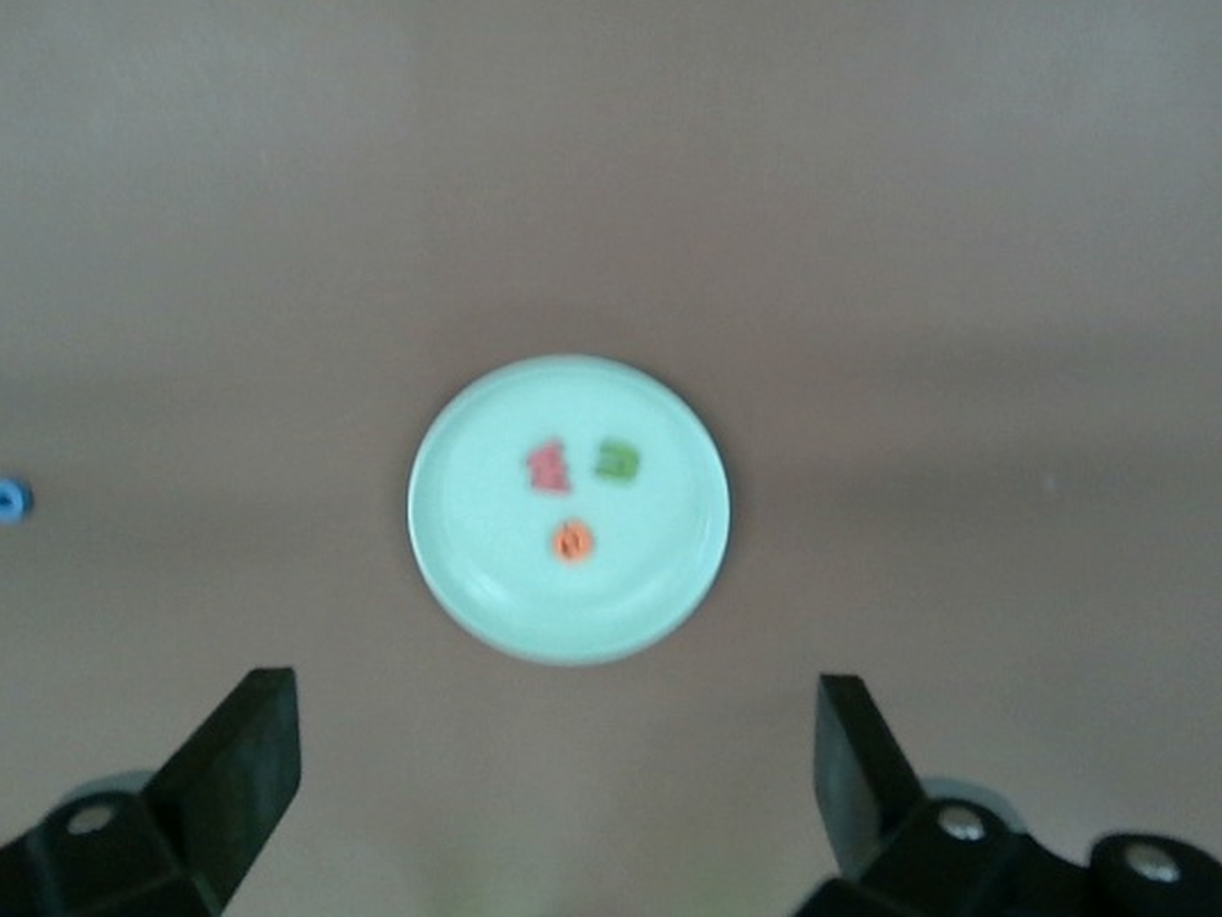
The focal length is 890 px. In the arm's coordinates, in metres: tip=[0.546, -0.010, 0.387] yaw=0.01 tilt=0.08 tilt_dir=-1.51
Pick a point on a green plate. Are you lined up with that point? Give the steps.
Green plate: pixel (568, 621)
Going straight down, the gripper lands at: (596, 343)
Error right in the picture ≈ -0.022 m
Error up in the picture ≈ -0.185 m
Picture right, in the arm's axes = (cos(yaw), sin(yaw)) = (cos(0.01), sin(0.01)) = (1.000, 0.010)
Picture up, in the arm's axes = (-sin(yaw), cos(yaw)) = (-0.010, 1.000)
Move = error right × picture right + error up × picture up = -0.022 × (1.000, 0.010) + (-0.185) × (-0.010, 1.000) = (-0.020, -0.185) m
Target = tip + move = (0.546, -0.010) + (-0.020, -0.185) = (0.526, -0.195) m
Distance to move = √((-0.020)² + (-0.185)²) = 0.186 m
Lined up (within 0.02 m)? 0.186 ≥ 0.02, so no
